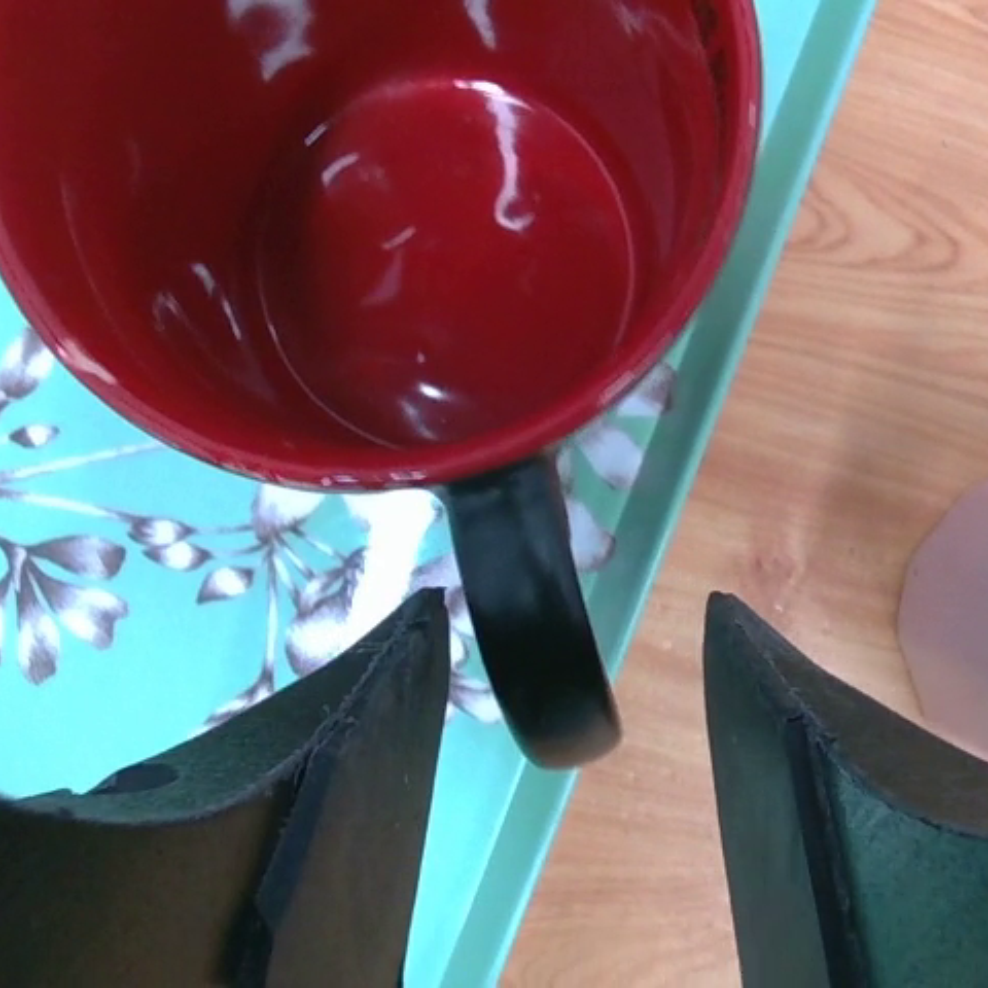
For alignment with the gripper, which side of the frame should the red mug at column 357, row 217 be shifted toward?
right
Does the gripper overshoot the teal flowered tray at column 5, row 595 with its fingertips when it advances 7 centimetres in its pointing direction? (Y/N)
Y.
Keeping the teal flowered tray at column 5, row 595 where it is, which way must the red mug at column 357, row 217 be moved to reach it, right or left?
left
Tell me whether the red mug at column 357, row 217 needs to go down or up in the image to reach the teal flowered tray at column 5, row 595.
down
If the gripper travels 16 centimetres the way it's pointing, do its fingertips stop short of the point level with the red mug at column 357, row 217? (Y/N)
N.
